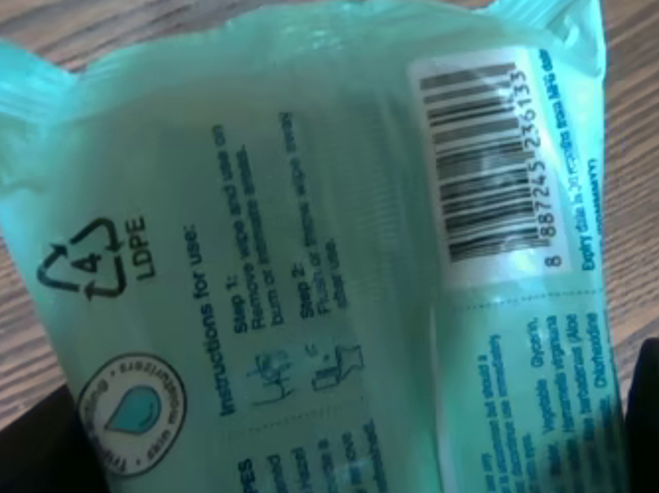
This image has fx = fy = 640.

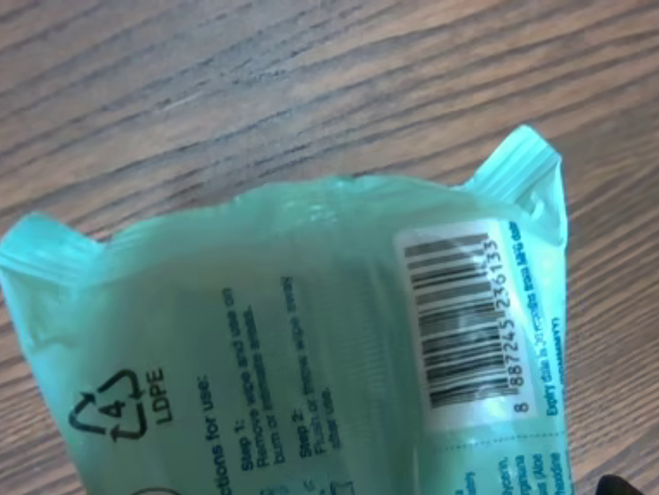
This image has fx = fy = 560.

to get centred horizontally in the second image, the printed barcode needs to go left.
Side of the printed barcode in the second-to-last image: right.
